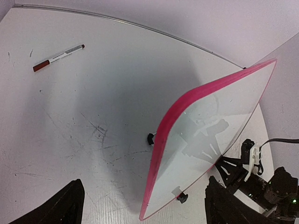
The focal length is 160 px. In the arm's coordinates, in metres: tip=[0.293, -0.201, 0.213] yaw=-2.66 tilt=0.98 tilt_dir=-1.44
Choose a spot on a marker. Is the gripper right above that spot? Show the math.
Marker: pixel (58, 58)
Where the gripper would land: (93, 181)
Gap right in the picture ≈ -0.123 m
Gap up in the picture ≈ 0.256 m
Picture right, in the arm's axes = (cos(yaw), sin(yaw)) = (cos(-2.66), sin(-2.66)) = (-0.886, -0.463)
Picture up, in the arm's axes = (-sin(yaw), cos(yaw)) = (0.463, -0.886)
Move = gap right × picture right + gap up × picture up = -0.123 × (-0.886, -0.463) + 0.256 × (0.463, -0.886) = (0.228, -0.170) m
New position = tip + move = (0.293, -0.201) + (0.228, -0.170) = (0.521, -0.371) m
Distance to move = √(0.228² + (-0.170)²) = 0.284 m
Lined up (within 0.02 m)? 0.284 ≥ 0.02, so no
